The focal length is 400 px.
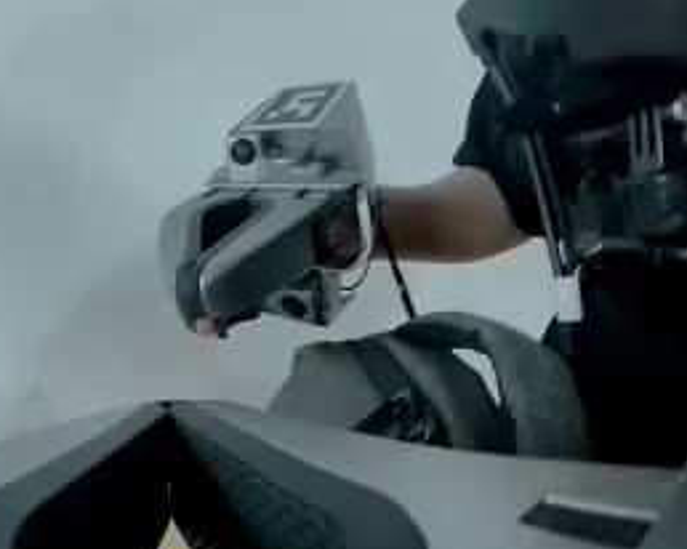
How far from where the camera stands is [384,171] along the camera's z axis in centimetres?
59.5

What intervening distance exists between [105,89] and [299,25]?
0.30m

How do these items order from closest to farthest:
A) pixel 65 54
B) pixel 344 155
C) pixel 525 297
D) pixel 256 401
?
pixel 344 155
pixel 65 54
pixel 256 401
pixel 525 297

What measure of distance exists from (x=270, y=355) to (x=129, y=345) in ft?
0.68

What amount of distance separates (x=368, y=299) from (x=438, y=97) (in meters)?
0.32

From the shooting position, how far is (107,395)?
21.03 inches

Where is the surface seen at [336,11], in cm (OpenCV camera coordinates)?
(1.5, -37.8, 53.2)

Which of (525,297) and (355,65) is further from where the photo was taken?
(525,297)

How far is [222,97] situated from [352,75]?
193mm

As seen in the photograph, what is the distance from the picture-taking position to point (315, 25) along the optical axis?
1.725 ft

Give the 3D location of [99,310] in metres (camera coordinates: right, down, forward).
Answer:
(-0.339, 0.063, 0.506)

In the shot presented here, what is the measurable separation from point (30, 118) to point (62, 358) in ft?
1.23

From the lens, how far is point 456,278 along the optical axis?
27.02 inches

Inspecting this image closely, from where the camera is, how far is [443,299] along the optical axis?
2.249 ft

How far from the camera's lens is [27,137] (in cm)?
42.3

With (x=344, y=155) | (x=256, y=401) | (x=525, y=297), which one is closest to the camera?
(x=344, y=155)

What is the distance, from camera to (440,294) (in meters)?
0.68

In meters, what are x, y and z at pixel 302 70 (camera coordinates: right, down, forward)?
(-0.043, -0.285, 0.532)

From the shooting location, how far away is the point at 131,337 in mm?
528

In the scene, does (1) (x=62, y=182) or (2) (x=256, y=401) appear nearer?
(1) (x=62, y=182)

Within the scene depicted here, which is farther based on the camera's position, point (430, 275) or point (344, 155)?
point (430, 275)

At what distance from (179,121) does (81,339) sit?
358 millimetres

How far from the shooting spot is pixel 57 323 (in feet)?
1.61
